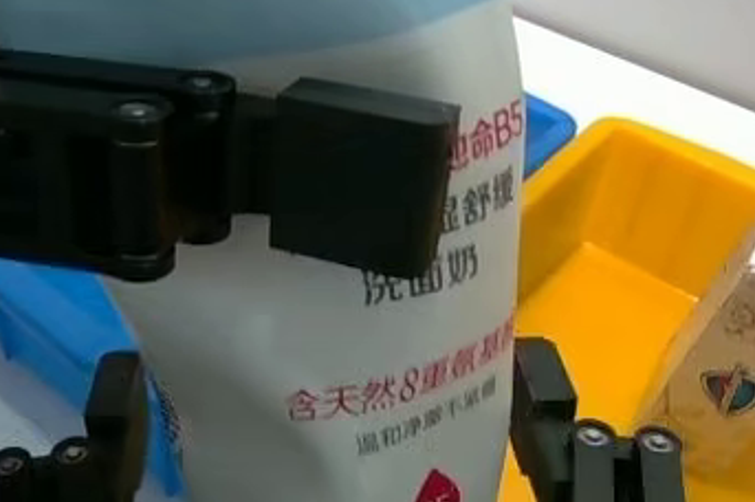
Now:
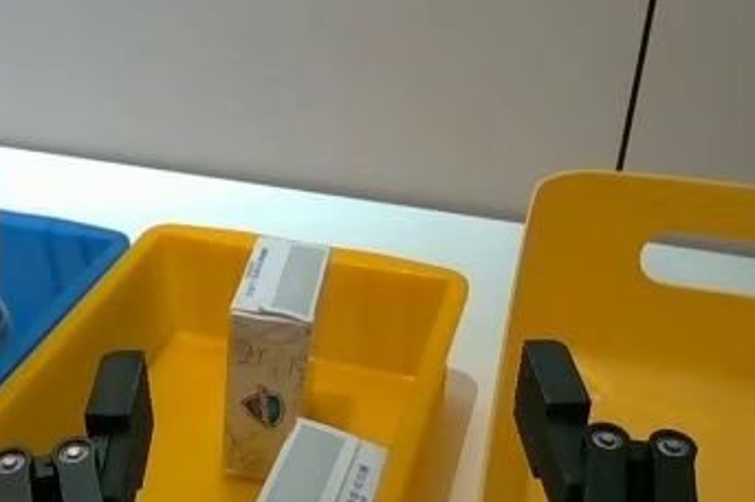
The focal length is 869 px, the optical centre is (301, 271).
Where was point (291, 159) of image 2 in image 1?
[747, 68]
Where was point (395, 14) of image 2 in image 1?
out of view
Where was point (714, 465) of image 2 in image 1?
out of view
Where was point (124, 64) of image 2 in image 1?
out of view
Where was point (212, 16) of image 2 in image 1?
out of view
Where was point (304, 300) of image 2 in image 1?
out of view
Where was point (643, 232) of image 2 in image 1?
out of view
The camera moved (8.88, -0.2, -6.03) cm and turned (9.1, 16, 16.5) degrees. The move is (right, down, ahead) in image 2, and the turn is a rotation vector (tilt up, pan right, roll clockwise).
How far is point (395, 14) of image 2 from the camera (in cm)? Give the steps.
In image 1: out of view, so can't triangulate
Depth by eye ≈ 55.2 cm
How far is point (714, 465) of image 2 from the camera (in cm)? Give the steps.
In image 1: out of view, so can't triangulate
Depth by eye ≈ 40.8 cm
